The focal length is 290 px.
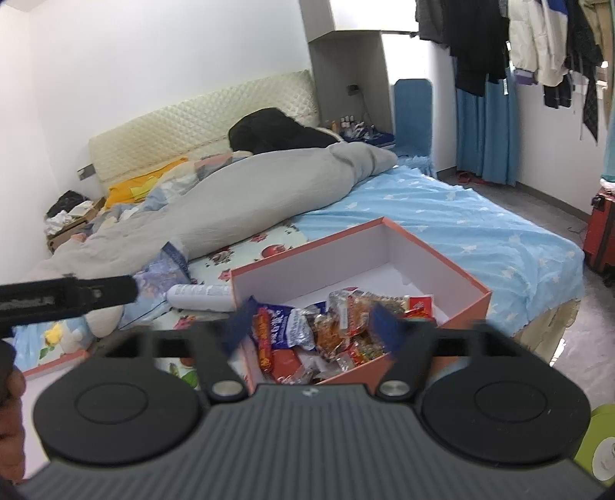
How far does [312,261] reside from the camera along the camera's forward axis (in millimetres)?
578

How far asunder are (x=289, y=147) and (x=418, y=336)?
4.360 ft

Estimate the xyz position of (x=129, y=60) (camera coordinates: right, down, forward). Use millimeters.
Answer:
(-1412, -1362, 1544)

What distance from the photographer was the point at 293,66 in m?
2.001

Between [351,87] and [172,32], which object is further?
[351,87]

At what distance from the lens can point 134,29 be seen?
143.9 cm

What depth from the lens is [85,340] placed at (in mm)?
491

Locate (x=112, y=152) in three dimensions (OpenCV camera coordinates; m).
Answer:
(-1.517, -0.641, 1.708)

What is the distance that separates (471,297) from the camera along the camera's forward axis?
0.377m

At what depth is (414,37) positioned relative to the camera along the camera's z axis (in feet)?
5.545

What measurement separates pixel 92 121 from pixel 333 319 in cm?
235.9

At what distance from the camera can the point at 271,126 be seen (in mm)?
1330

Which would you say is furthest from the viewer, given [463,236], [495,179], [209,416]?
[495,179]

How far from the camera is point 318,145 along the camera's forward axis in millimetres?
1344

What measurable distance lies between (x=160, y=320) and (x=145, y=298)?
7.0 cm

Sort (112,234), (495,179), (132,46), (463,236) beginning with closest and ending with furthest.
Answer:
1. (463,236)
2. (112,234)
3. (132,46)
4. (495,179)

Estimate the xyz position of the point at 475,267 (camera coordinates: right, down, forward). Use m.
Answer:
(0.356, 0.067, 0.549)

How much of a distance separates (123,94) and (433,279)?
235.3 cm

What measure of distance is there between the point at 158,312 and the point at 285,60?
6.870 feet

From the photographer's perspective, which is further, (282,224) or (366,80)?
(366,80)

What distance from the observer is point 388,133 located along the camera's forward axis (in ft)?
6.742

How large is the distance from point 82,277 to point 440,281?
3.258 feet

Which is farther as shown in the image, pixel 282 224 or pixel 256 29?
pixel 256 29
